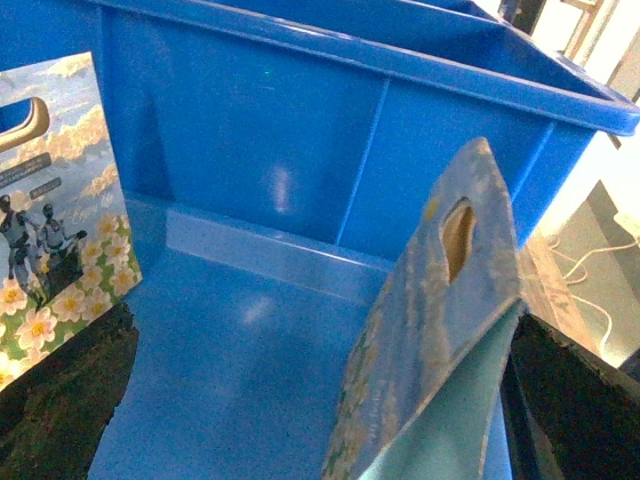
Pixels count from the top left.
- the flowered bag at (21, 257) offset from gripper (L/R): 15cm to the left
- the flowered bag at (21, 257) forward offset from the jaw tips along the approach axis: 11cm
- fingers to the deep blue bin at (316, 132) forward along the approach axis: 21cm
